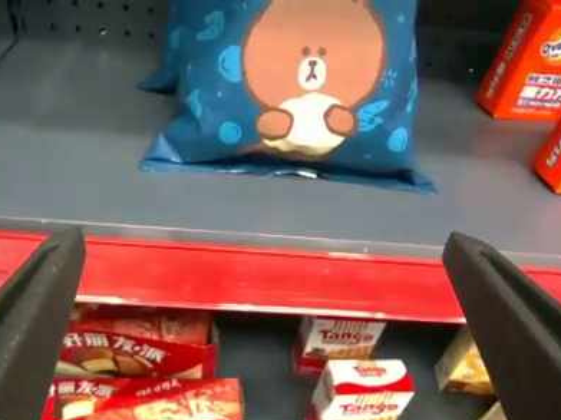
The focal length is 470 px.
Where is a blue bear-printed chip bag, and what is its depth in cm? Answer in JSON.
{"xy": [299, 92], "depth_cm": 28.4}
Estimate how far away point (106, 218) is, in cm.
28.1
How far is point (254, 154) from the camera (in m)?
0.32
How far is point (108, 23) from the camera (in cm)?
48.2
